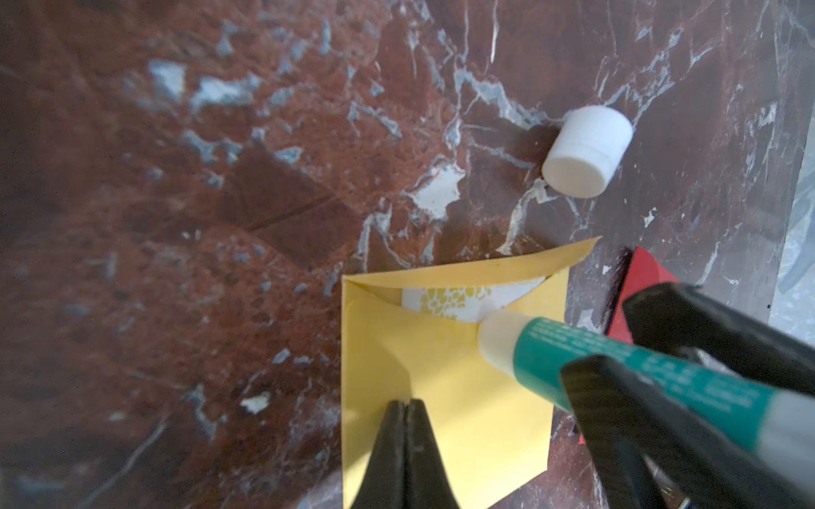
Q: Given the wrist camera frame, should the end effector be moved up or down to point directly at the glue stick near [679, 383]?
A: up
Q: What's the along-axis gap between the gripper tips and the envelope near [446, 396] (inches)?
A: 0.4
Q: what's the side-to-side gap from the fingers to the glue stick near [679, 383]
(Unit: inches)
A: 2.3 right
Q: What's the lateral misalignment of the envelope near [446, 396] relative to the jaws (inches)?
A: 0.6 right
